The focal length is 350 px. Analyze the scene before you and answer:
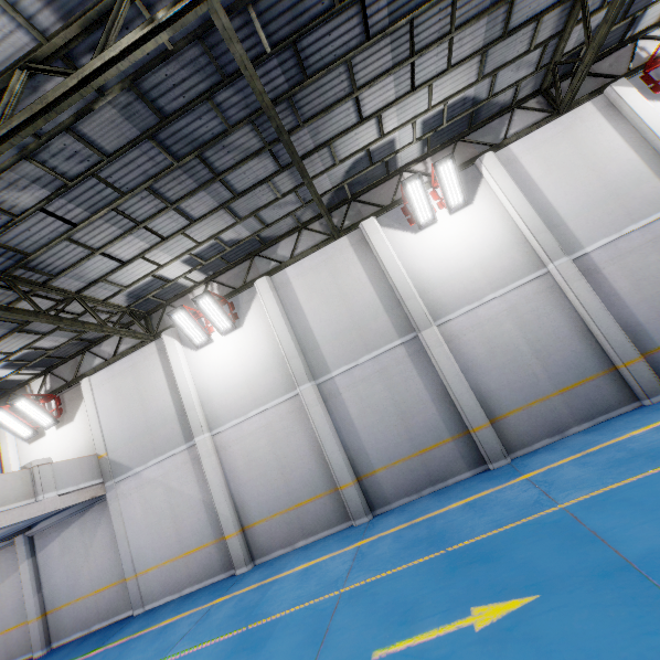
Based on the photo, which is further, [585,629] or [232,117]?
[232,117]

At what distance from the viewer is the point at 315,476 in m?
10.6

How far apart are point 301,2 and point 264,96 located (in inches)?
69.1

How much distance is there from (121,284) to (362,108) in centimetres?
864

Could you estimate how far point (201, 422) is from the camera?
11.5 metres

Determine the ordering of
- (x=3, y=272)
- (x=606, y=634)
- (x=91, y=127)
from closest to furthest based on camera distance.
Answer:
1. (x=606, y=634)
2. (x=91, y=127)
3. (x=3, y=272)

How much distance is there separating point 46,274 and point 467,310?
11461mm

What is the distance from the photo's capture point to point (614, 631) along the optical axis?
128 inches

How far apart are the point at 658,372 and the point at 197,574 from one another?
551 inches

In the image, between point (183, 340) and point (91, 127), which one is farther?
point (183, 340)

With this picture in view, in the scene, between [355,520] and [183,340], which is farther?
[183,340]

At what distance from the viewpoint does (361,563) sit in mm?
7229

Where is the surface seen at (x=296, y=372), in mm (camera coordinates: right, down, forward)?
(-1048, 1311, 10986)

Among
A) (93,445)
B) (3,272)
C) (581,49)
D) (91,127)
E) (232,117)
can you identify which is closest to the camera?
(91,127)

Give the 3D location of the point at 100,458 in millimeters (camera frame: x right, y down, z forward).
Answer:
(-8054, 4511, 12432)

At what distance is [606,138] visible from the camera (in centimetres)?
1009

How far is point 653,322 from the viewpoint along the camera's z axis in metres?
9.13

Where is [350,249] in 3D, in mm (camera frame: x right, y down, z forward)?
(662, -2613, 11446)

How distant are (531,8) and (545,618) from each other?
1146 centimetres

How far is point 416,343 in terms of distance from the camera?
34.3 feet

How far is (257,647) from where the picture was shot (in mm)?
5822

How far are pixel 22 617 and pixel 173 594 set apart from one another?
6.34 meters

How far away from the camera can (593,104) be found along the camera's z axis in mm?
10323
